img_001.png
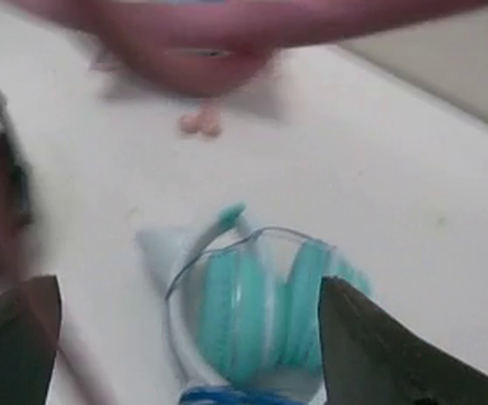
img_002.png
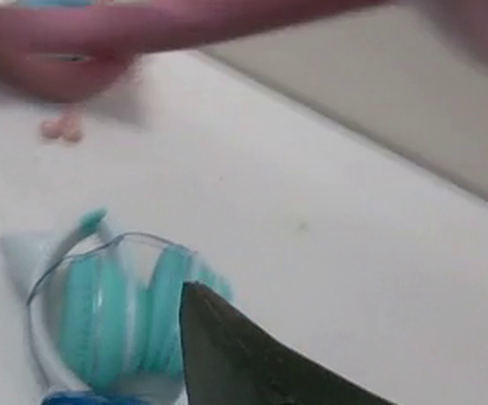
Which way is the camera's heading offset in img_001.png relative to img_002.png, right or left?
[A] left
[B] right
[A]
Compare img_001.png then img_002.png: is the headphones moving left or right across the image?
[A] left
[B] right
[A]
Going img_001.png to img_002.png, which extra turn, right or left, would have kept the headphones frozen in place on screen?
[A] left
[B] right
[A]
